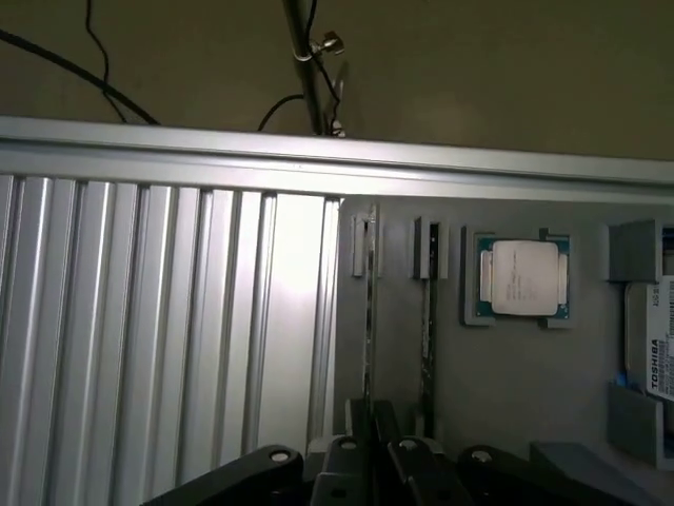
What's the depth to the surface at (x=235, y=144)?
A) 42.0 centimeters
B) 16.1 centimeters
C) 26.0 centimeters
C) 26.0 centimeters
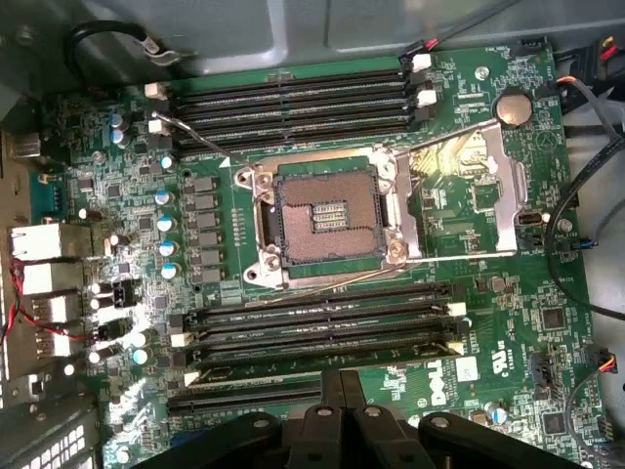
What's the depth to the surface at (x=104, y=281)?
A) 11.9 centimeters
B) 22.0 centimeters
B) 22.0 centimeters
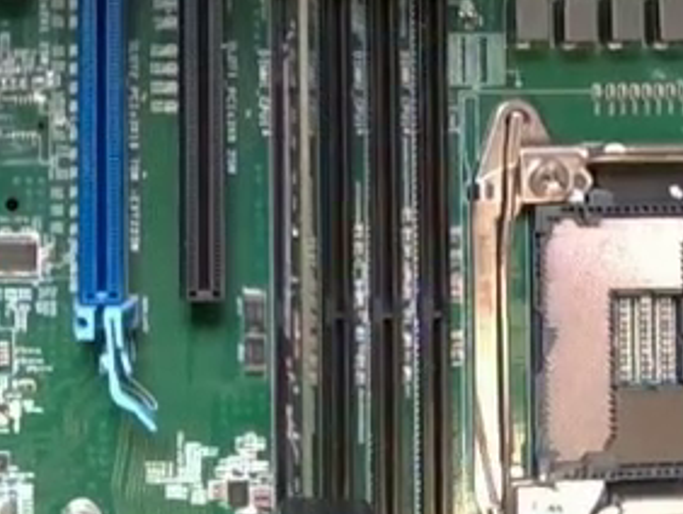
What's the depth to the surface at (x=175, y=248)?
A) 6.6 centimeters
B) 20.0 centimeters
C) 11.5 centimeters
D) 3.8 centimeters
B) 20.0 centimeters
